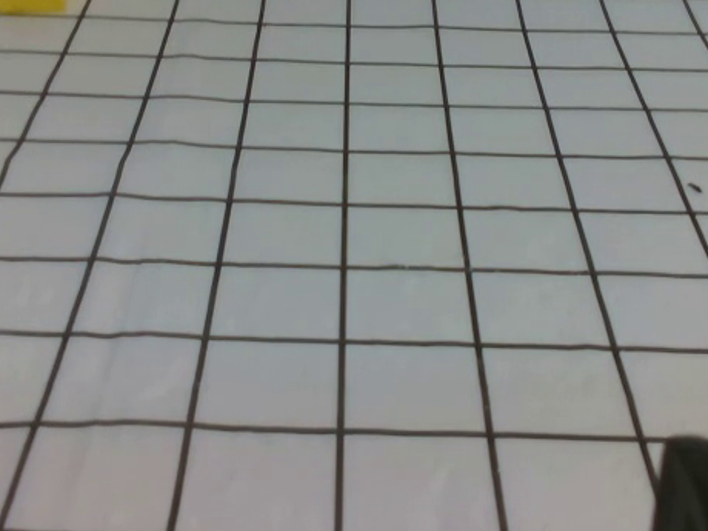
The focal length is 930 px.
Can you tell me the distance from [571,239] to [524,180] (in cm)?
4.4

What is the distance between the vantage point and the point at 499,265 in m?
0.406

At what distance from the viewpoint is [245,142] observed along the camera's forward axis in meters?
0.460

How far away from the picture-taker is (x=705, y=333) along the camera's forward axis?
38.6 centimetres

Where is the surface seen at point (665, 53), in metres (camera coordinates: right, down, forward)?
(0.182, -0.124, 0.545)

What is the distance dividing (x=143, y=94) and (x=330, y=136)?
4.08 inches

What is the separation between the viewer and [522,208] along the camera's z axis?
435 mm

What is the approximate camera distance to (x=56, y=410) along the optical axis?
340 millimetres

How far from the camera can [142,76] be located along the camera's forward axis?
0.499 meters

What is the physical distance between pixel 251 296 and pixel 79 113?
0.517 feet

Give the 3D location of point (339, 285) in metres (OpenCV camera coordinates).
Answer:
(-0.006, 0.008, 0.392)

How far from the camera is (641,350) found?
1.237ft

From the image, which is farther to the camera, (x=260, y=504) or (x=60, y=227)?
(x=60, y=227)

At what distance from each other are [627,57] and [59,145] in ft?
1.049

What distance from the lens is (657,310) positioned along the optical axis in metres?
0.394

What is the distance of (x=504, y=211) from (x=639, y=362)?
0.319ft

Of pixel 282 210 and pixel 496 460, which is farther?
pixel 282 210

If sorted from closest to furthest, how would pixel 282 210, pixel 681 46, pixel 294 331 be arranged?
pixel 294 331 < pixel 282 210 < pixel 681 46

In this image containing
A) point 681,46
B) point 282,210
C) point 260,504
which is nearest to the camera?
point 260,504

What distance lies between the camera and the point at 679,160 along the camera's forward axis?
18.52 inches

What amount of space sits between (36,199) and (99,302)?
0.075 m

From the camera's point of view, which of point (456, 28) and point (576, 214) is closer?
point (576, 214)

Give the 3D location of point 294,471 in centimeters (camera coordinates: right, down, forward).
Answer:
(-2.1, 7.2, 32.7)
